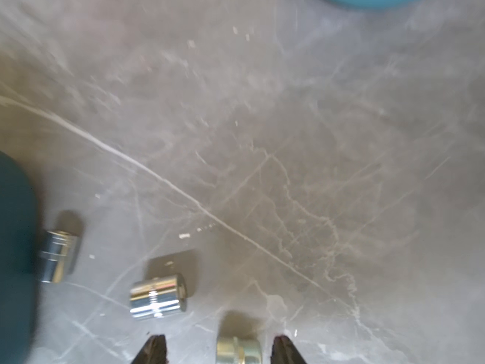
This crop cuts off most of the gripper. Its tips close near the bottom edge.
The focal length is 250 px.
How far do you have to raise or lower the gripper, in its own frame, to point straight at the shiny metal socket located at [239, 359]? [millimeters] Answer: down: 37 millimeters
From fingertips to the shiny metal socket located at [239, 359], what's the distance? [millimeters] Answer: roughly 46 millimeters
